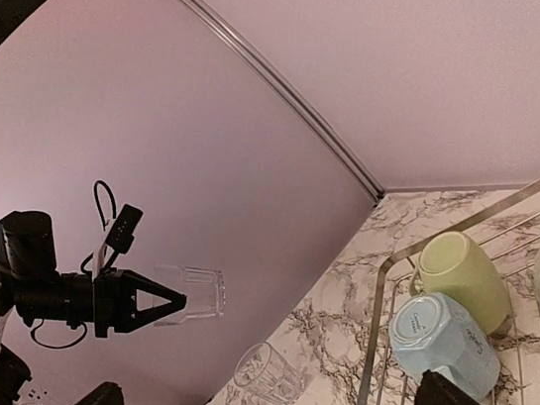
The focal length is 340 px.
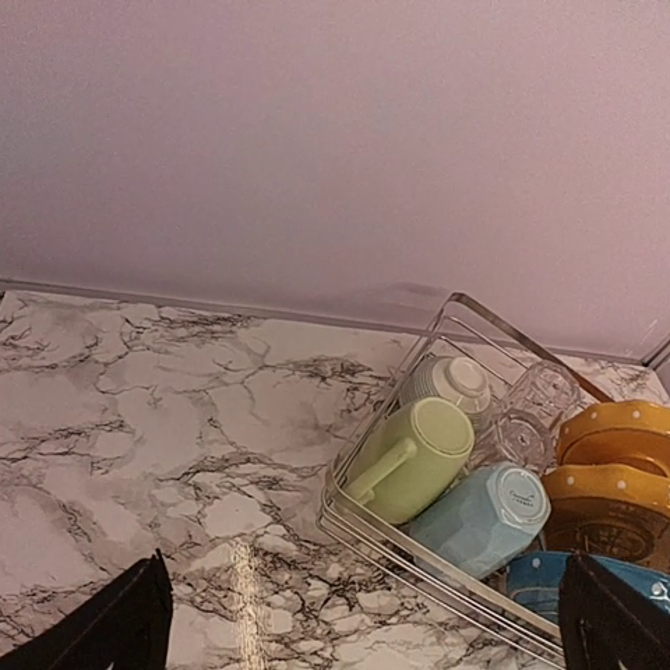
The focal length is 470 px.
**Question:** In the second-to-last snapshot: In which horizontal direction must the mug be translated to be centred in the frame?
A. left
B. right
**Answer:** A.

